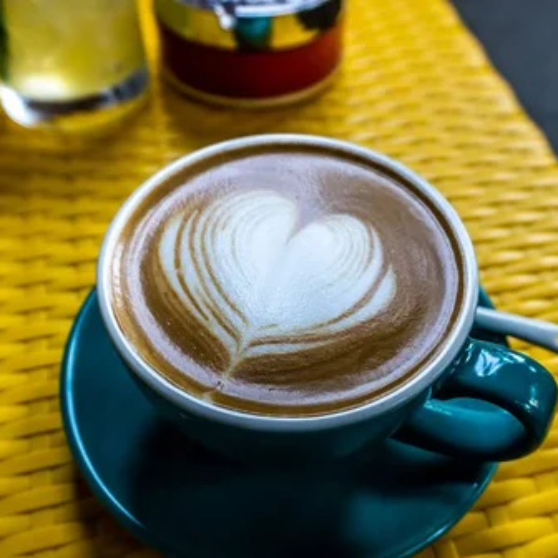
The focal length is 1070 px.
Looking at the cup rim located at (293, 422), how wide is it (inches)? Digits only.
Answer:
3.8
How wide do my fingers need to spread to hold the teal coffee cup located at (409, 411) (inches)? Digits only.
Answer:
3.2
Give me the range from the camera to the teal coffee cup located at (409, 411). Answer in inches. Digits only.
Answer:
11.0
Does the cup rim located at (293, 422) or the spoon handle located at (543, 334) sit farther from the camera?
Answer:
spoon handle
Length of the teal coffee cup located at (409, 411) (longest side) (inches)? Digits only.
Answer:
4.9
